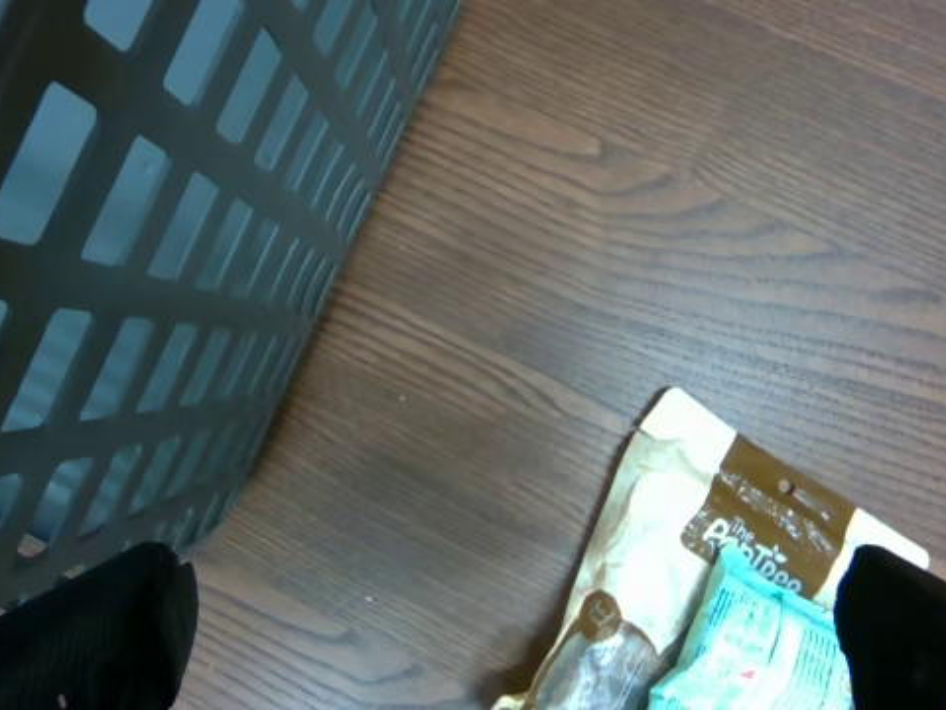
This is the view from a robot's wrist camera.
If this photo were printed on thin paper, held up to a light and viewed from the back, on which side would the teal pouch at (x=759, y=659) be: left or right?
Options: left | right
left
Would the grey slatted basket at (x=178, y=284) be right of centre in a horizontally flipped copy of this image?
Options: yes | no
yes
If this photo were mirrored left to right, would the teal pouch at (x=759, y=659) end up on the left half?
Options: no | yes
yes
